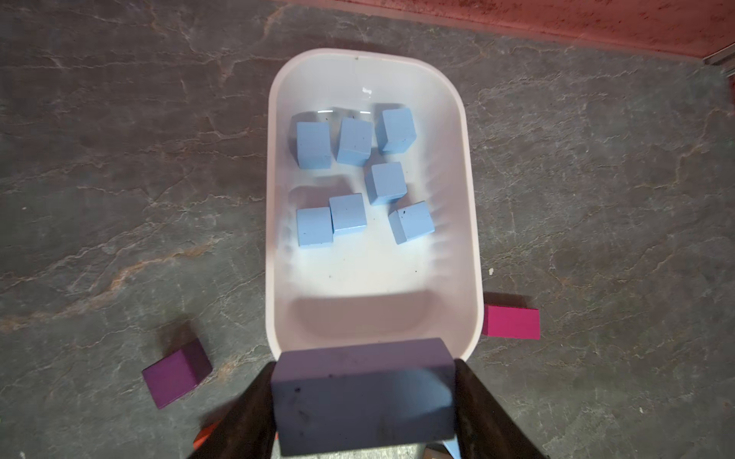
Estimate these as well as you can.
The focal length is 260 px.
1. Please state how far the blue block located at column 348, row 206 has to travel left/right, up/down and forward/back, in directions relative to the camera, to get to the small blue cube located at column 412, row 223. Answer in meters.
Right 0.058 metres; down 0.014 metres; forward 0.010 metres.
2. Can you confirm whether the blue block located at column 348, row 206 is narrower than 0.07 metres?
Yes.
